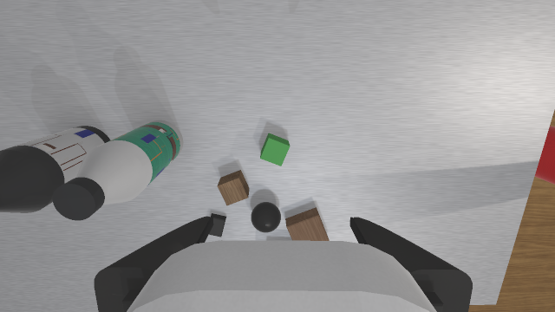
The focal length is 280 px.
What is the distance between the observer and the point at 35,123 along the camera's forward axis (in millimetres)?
370

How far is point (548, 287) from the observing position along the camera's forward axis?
150.6 centimetres

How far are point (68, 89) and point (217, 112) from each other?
188 mm

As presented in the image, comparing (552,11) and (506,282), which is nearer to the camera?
(552,11)

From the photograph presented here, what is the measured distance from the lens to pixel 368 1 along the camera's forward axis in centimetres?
34.2

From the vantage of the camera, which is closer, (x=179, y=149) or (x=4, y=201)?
(x=4, y=201)

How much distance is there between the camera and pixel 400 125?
15.36 inches

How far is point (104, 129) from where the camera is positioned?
1.232 feet

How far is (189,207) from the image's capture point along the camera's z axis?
41.4 centimetres

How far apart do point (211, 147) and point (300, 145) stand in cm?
12.4

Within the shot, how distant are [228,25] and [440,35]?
26.8cm

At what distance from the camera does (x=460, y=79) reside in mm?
375

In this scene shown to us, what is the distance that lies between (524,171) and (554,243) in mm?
1502

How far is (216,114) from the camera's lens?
1.233 ft

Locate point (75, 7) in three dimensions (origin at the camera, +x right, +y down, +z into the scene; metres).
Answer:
(-0.238, -0.175, 0.332)

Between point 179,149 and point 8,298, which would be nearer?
point 179,149

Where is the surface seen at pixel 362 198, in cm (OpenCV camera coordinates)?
(12.8, 6.4, 42.2)
